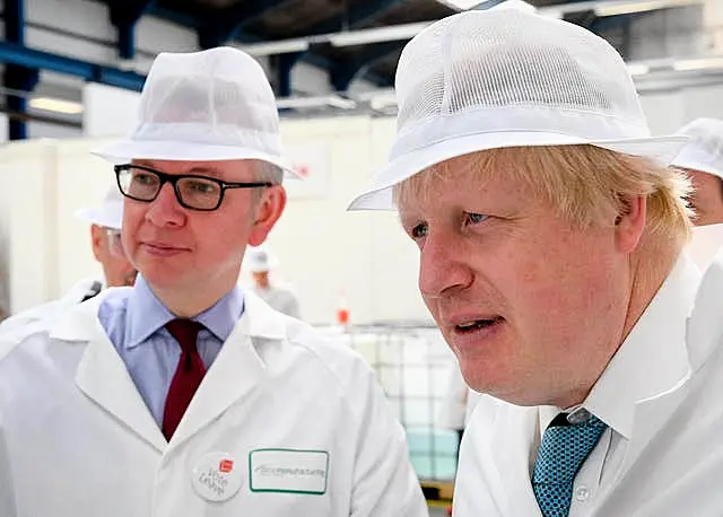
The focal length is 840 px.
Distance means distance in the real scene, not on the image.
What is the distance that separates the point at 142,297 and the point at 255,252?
136 inches

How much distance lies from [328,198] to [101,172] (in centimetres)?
166

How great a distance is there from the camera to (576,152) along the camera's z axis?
0.90 metres

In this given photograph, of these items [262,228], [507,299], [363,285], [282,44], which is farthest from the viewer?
[282,44]

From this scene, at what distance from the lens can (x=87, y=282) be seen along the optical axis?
249 cm

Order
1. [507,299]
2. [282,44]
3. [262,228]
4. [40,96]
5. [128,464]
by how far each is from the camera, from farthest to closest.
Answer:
[40,96], [282,44], [262,228], [128,464], [507,299]

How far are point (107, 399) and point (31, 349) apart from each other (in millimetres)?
177

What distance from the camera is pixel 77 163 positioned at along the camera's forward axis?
5832 millimetres

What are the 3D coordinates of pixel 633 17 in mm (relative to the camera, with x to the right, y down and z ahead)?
(1728, -1534, 5375)

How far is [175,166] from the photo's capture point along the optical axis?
1479 mm

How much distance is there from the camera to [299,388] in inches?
58.3

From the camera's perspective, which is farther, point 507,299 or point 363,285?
point 363,285

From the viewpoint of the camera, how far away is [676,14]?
577 centimetres

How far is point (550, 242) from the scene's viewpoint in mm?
897

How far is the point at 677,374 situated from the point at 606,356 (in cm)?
8

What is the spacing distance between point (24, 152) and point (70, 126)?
347 cm

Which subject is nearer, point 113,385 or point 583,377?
point 583,377

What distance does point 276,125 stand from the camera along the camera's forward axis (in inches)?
63.1

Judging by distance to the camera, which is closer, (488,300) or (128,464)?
(488,300)

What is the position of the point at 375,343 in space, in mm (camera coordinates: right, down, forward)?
(53, 322, 3193)

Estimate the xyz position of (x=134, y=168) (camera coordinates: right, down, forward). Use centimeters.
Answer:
(-40, -16, 149)

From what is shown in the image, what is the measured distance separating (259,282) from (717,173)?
3.09 metres

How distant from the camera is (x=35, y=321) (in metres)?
1.53
